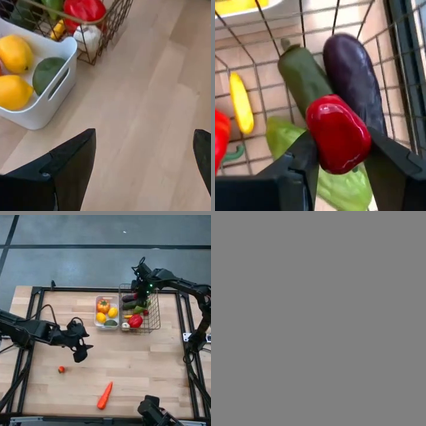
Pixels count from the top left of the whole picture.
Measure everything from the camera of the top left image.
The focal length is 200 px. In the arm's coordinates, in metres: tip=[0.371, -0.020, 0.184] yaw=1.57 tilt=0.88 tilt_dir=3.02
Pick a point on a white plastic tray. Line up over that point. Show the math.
White plastic tray: at (45, 115)
Where the gripper would land: (108, 185)
Gap right in the image: about -0.096 m
Gap up in the image: about 0.086 m
Image right, in the arm's axes = (cos(yaw), sin(yaw)) = (cos(1.57), sin(1.57)) = (0.001, 1.000)
Image up, in the arm's axes = (-sin(yaw), cos(yaw)) = (-1.000, 0.001)
Move = gap right * image right + gap up * image up = -0.096 * (0.001, 1.000) + 0.086 * (-1.000, 0.001) = (-0.086, -0.096) m
Target = tip + move = (0.371, -0.020) + (-0.086, -0.096) = (0.285, -0.116) m
Length of the move = sqrt((-0.086)^2 + (-0.096)^2) = 0.129 m
Lined up already (within 0.02 m)? 0.129 >= 0.02, so no
